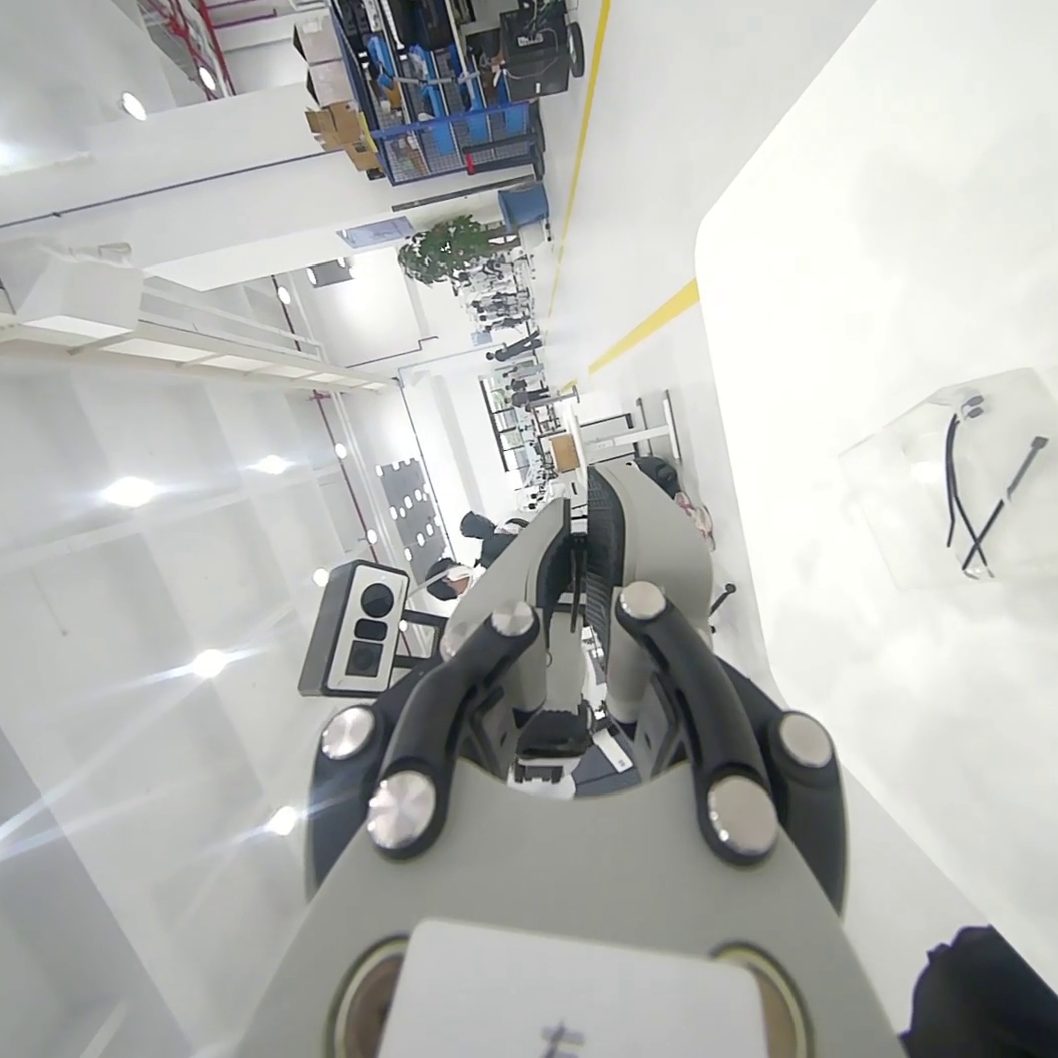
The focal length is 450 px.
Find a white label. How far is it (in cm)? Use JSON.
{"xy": [478, 990], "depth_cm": 4.5}
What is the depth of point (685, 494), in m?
2.927
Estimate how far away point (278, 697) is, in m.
4.621
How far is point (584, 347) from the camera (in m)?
4.759
